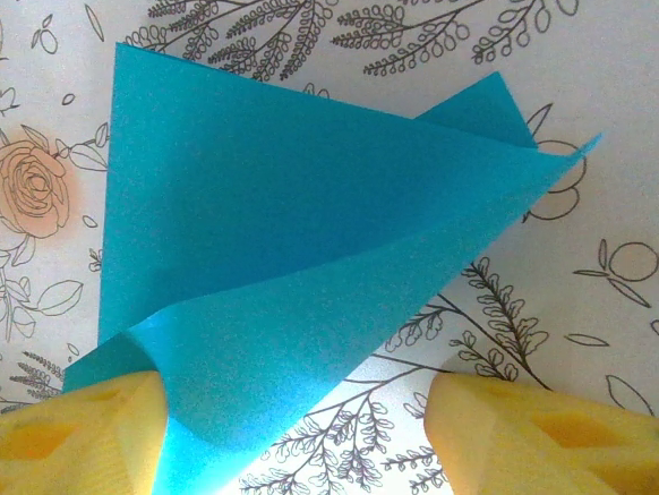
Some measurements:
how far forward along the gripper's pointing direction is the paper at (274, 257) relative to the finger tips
0.7 centimetres

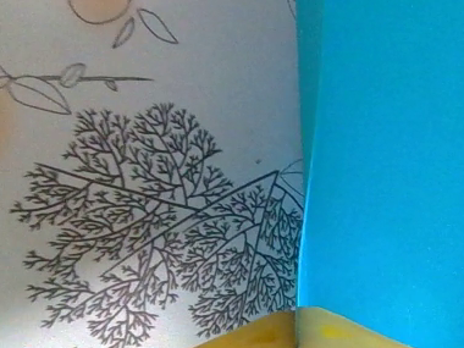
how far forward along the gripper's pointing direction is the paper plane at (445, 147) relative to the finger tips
4.4 centimetres

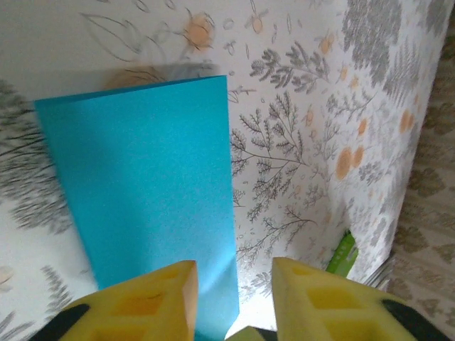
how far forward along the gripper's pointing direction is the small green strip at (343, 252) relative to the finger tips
21.9 centimetres

